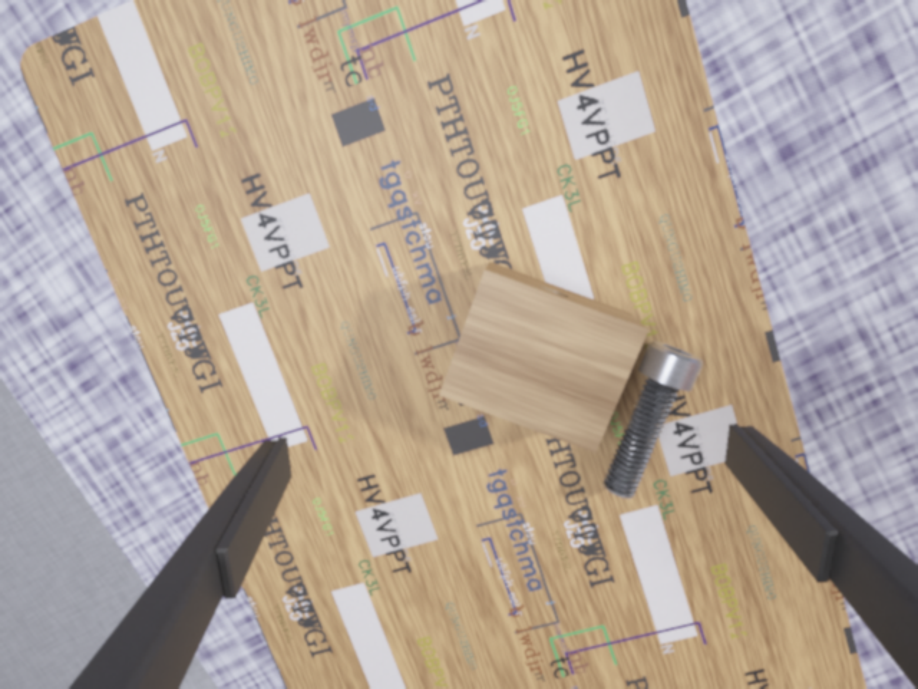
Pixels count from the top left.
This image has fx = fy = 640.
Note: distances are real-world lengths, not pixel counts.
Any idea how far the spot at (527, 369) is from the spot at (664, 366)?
About 7.9 cm
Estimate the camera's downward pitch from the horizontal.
About 77°
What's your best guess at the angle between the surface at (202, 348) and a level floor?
About 0°
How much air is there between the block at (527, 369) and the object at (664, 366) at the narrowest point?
About 1.3 cm
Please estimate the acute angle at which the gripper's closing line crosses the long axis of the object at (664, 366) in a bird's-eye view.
About 70°
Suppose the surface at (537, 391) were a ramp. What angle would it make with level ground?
About 0°
